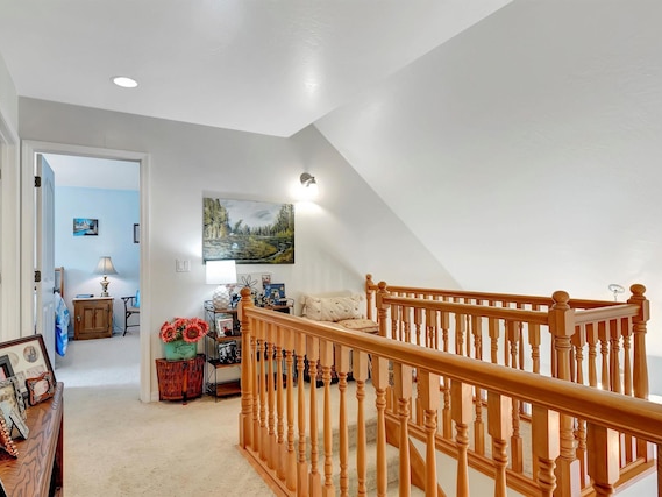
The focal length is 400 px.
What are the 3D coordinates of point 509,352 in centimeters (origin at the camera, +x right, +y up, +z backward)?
(109, -64, -250)

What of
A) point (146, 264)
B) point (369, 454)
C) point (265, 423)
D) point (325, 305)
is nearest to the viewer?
point (265, 423)

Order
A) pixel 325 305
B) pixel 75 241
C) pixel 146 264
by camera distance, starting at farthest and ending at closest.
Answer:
pixel 75 241, pixel 325 305, pixel 146 264

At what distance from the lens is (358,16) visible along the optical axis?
189 cm

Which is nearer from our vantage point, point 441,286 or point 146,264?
point 146,264

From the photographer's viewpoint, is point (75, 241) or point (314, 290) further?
point (75, 241)

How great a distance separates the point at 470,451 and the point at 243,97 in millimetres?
2654

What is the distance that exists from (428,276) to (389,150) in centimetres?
164

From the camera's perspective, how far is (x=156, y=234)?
129 inches

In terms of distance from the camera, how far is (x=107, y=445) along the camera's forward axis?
2.48 metres

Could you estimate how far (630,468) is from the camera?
2.04 meters

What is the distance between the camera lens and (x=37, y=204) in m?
2.96

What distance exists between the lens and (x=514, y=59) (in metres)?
2.17

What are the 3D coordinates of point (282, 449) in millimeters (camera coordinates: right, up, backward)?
(-244, -999, -1987)

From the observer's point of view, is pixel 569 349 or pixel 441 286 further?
pixel 441 286

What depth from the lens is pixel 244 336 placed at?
2.39 m

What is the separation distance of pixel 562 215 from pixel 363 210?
174 centimetres

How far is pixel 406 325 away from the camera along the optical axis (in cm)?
272

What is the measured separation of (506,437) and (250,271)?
300 cm

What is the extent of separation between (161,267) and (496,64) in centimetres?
280

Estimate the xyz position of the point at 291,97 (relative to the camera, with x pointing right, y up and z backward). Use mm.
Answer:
(-281, 1070, -2834)

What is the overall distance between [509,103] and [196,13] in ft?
5.87

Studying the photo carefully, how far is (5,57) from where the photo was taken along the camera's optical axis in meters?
2.21
